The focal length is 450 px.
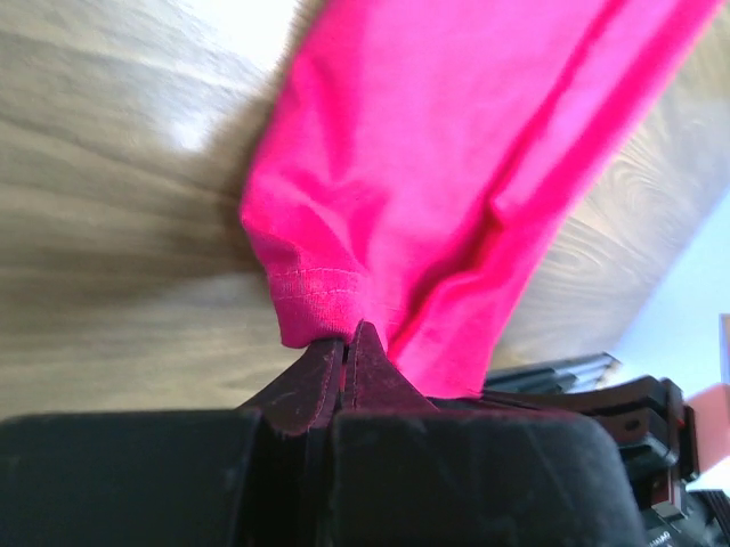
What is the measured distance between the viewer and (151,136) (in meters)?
0.11

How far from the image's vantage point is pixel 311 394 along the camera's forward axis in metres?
0.08

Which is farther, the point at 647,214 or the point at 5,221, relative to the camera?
the point at 647,214

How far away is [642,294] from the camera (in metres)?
0.65

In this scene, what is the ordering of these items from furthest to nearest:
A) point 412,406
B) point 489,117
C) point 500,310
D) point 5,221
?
1. point 500,310
2. point 489,117
3. point 5,221
4. point 412,406

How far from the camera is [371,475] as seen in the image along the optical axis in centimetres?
3.1

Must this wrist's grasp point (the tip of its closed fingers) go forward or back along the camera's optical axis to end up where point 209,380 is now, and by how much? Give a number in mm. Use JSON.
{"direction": "forward", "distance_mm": 22}

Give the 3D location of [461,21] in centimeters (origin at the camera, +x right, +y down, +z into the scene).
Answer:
(3.3, -9.1, 15.6)

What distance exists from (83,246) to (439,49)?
13.0cm

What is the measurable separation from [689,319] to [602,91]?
623 millimetres

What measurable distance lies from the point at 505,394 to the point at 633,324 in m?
0.59

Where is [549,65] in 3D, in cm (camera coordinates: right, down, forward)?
(8.2, -9.8, 20.1)

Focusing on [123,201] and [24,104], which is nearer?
[24,104]

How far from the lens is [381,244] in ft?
0.62

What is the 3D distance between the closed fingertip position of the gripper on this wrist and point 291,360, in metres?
0.06

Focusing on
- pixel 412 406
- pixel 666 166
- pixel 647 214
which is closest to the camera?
pixel 412 406

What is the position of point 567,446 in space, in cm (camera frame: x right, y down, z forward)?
(1.4, 1.2, 3.2)

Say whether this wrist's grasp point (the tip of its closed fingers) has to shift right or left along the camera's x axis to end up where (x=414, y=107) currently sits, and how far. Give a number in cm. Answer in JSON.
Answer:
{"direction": "right", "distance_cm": 2.3}

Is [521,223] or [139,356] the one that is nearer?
[139,356]

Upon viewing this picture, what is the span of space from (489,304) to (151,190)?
182 mm

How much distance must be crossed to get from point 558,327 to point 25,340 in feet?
1.44

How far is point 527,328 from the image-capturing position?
38.8 cm

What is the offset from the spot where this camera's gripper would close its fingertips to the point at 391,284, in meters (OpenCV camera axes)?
(0.017, -0.014, 0.058)

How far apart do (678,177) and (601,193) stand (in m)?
0.17

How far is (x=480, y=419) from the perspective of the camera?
3.3 centimetres

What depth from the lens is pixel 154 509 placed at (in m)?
0.03

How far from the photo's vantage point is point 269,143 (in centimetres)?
13.2
